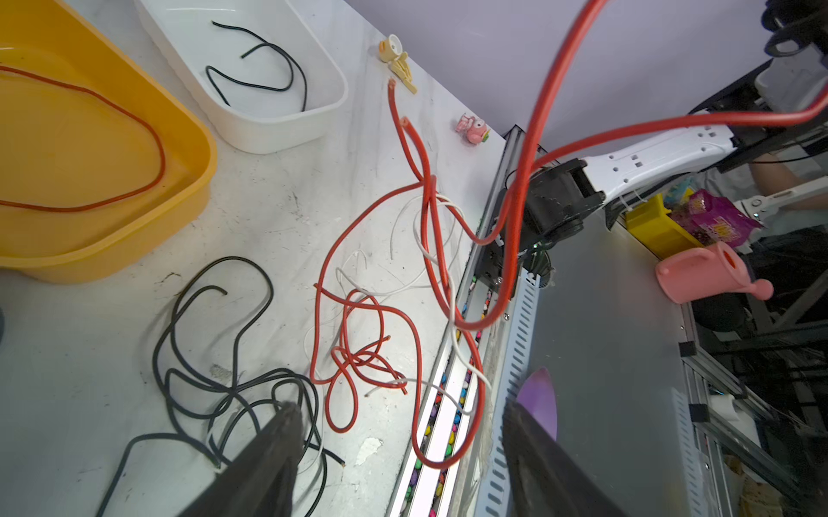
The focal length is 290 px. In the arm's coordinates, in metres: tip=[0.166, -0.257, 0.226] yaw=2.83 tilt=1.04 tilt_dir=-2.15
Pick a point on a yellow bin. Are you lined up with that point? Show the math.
Yellow bin: at (79, 155)
Where the gripper would land, going straight down: (306, 428)
Error right in the picture ≈ -0.232 m
Error up in the picture ≈ 0.202 m
Picture right, in the arm's axes = (cos(yaw), sin(yaw)) = (cos(2.83), sin(2.83)) = (-0.952, 0.307)
Picture up, in the arm's axes = (-sin(yaw), cos(yaw)) = (-0.307, -0.952)
Move = error right * picture right + error up * picture up = -0.232 * (-0.952, 0.307) + 0.202 * (-0.307, -0.952) = (0.159, -0.264) m
New position = tip + move = (0.166, -0.257) + (0.159, -0.264) = (0.325, -0.521) m
Length of the move = sqrt(0.159^2 + (-0.264)^2) = 0.308 m
Lined up (within 0.02 m)? 0.308 >= 0.02, so no
